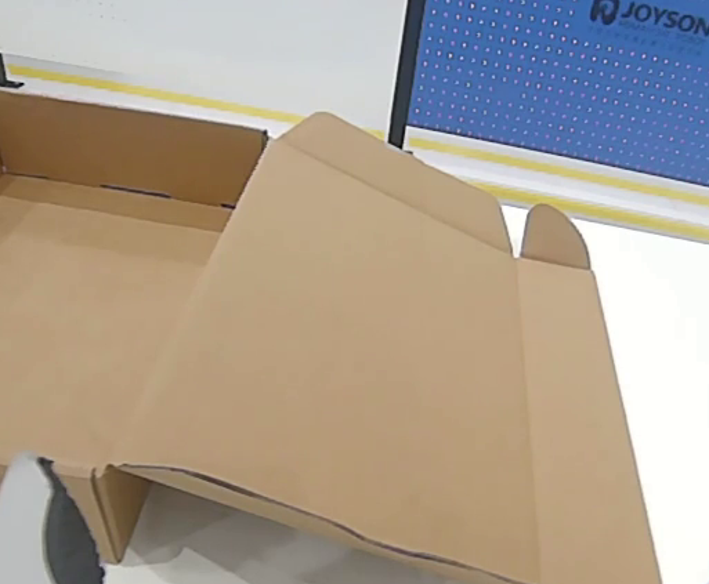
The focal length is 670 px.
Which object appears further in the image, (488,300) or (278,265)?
(488,300)

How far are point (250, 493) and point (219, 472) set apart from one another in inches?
0.80

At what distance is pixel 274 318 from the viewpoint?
0.35 m

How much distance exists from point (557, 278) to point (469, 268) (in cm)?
8.3

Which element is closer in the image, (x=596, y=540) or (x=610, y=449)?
(x=596, y=540)

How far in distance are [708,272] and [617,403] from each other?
0.708 ft

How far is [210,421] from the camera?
0.29 metres

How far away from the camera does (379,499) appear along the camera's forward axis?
0.28 metres

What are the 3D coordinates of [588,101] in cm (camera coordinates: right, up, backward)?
(81.2, 65.2, -237.8)

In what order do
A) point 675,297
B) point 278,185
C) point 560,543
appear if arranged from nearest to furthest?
1. point 560,543
2. point 278,185
3. point 675,297

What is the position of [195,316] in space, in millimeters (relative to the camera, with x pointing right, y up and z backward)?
(-77, -13, -335)

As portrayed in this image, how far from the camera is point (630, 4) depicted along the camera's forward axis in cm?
218.9

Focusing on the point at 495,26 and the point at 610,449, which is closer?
the point at 610,449

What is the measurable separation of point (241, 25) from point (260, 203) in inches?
87.27

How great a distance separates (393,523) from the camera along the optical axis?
272 mm

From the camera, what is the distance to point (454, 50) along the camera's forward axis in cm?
237.7

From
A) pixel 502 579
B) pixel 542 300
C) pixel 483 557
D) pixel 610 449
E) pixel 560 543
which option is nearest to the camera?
pixel 502 579

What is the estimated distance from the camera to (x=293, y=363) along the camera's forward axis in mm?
332

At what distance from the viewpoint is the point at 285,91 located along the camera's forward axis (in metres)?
2.57

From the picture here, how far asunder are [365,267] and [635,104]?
7.363ft

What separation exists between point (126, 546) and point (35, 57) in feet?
8.96

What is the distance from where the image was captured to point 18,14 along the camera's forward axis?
8.382 ft

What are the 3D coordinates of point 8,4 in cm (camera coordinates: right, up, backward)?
(-118.8, 98.1, -253.9)
